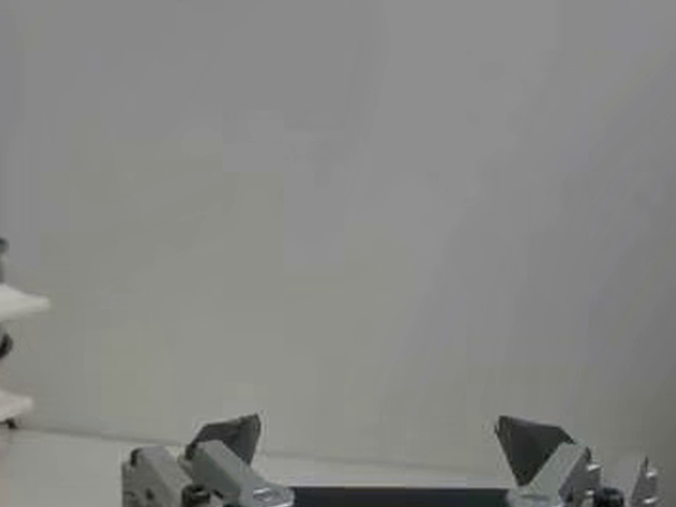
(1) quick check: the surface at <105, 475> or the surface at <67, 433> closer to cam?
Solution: The surface at <105, 475>
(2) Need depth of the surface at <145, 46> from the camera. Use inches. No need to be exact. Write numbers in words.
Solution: Twenty-five inches
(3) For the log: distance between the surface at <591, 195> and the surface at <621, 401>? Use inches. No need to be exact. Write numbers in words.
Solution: Eight inches
